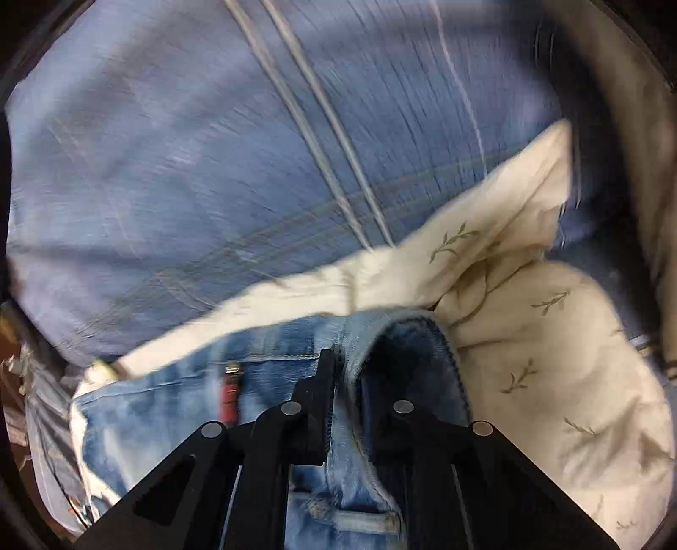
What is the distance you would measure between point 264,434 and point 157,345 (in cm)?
24.0

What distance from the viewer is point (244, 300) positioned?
0.178m

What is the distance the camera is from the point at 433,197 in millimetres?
130

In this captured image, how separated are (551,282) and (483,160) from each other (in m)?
0.075

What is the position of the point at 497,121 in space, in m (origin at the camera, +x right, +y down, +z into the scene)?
(0.082, -0.088, 0.099)

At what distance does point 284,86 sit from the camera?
0.093 metres

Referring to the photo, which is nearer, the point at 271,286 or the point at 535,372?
the point at 535,372

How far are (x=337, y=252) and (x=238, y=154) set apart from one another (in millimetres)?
80

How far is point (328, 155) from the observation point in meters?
0.117

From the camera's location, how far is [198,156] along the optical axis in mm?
113

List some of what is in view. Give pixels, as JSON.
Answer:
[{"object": "red tag", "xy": [231, 398]}]

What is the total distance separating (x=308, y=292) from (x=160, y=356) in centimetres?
19.6

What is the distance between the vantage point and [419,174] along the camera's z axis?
12.2 centimetres

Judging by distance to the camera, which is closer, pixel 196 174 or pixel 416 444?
pixel 416 444

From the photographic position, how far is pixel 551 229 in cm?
10.4

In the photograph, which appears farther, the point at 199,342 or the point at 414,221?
the point at 199,342

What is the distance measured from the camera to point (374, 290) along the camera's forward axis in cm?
14.2

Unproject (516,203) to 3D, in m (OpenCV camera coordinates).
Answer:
(0.080, -0.040, 0.097)
